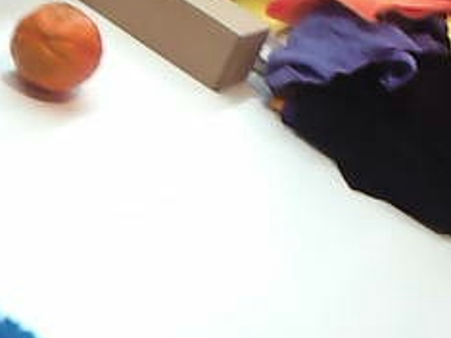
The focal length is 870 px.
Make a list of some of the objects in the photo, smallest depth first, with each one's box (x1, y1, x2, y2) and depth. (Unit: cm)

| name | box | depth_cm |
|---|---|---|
| orange fruit | [12, 2, 102, 94] | 73.7 |
| purple cloth | [265, 2, 449, 92] | 86.6 |

